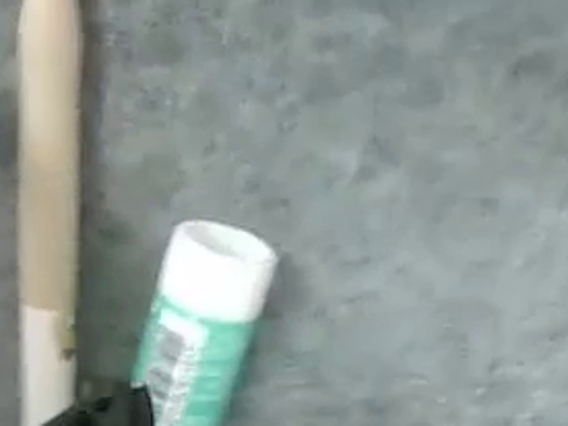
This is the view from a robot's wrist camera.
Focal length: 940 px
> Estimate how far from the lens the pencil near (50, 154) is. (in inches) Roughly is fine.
around 7 inches
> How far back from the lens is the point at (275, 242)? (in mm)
around 184 millimeters
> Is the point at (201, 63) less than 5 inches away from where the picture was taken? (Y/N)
N
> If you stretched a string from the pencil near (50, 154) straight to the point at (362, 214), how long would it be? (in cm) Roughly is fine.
around 6 centimeters
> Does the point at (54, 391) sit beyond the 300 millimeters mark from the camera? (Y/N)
N
